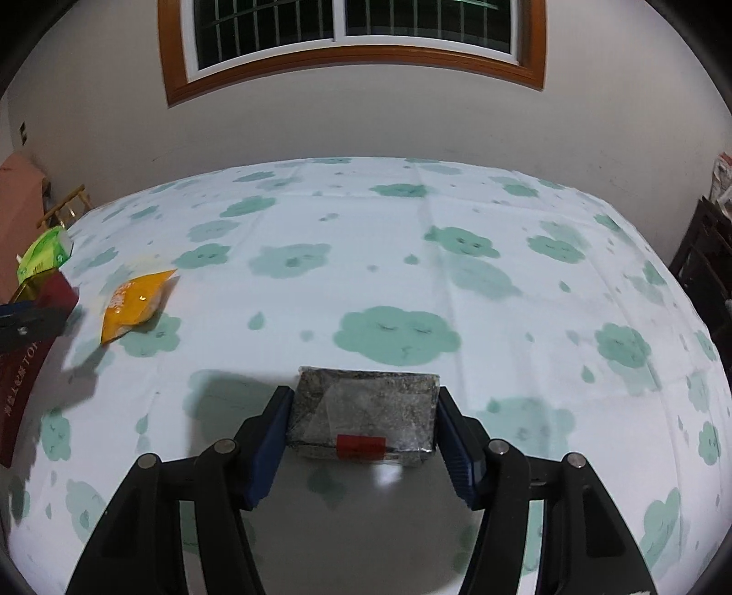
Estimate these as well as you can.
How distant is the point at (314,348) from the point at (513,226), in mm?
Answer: 235 mm
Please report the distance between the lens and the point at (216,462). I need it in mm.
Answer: 64 mm
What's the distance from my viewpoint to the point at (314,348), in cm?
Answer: 16 cm
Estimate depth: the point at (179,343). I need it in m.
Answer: 0.16 m
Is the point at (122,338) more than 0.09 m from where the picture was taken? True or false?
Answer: True
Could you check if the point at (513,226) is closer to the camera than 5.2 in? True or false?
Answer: False
